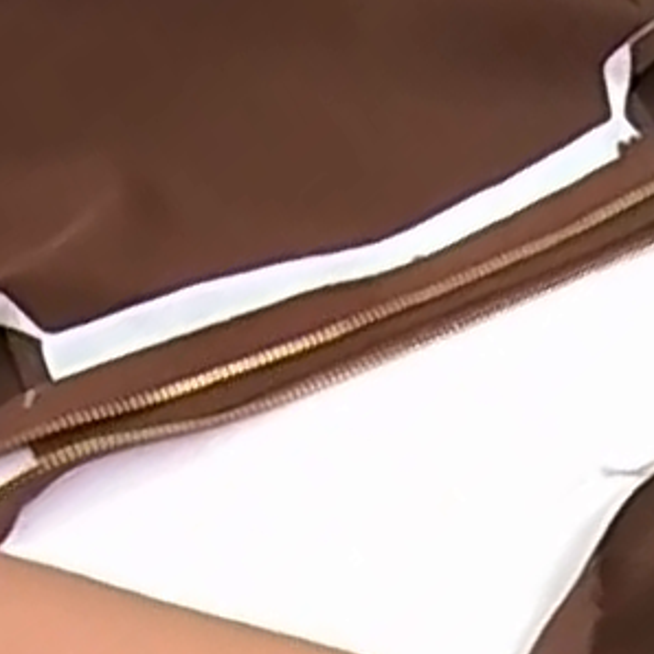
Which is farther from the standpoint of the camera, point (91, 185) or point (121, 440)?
point (91, 185)

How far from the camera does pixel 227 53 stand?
0.51 meters

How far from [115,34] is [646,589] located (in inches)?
10.33

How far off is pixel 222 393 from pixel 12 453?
0.07 metres

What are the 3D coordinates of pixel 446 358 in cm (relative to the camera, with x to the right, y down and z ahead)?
(3.7, 1.0, 46.8)

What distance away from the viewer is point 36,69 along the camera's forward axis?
50.7 centimetres

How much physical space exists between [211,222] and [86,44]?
8.0 centimetres

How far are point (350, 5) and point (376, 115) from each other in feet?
0.14

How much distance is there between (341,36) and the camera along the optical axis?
0.52 meters

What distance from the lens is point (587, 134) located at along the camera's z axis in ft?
1.65

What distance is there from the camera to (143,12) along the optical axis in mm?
513

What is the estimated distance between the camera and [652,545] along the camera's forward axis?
0.38 meters

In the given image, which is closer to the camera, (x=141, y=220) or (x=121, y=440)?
(x=121, y=440)

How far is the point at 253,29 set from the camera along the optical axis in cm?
51.8

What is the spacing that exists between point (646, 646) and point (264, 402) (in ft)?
0.44

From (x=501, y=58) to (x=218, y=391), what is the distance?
0.527 ft

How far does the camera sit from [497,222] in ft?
1.61

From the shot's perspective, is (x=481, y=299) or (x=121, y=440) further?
(x=481, y=299)

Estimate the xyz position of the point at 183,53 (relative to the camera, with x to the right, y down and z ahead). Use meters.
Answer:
(-0.050, -0.095, 0.512)

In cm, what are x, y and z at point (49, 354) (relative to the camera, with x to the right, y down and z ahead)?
(-8.3, 0.8, 43.7)

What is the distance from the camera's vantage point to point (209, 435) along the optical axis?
440mm
